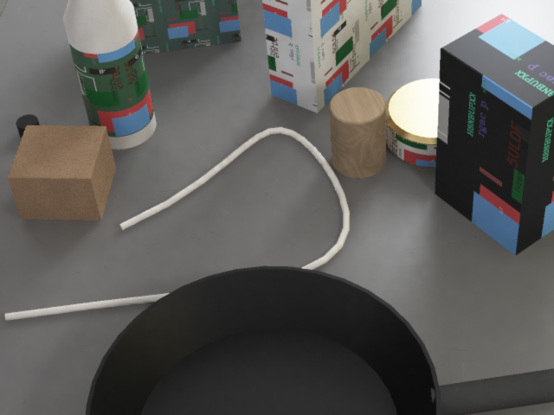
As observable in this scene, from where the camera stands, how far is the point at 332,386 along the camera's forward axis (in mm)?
829

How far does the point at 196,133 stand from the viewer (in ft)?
3.402

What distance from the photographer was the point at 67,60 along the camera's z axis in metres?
1.126

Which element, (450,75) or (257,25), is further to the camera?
(257,25)

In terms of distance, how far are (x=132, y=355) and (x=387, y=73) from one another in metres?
0.400

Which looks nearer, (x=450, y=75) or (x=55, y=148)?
(x=450, y=75)

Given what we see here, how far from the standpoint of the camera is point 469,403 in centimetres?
76.3

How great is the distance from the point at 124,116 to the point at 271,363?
0.923 ft

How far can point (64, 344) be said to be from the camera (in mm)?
878

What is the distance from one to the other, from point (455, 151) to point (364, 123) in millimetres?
80

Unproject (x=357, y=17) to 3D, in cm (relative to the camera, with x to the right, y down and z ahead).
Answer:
(7.3, -17.2, 103.9)

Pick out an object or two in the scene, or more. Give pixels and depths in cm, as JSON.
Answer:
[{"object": "box", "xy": [62, 172], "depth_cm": 93.9}]

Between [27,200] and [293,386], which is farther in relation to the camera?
[27,200]

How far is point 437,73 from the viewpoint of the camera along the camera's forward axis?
1.072 meters

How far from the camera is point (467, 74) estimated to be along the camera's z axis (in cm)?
84.1

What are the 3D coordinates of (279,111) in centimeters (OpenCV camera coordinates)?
(0.2, -8.7, 105.0)

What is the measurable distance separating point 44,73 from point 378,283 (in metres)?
0.419

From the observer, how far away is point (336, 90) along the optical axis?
1058mm
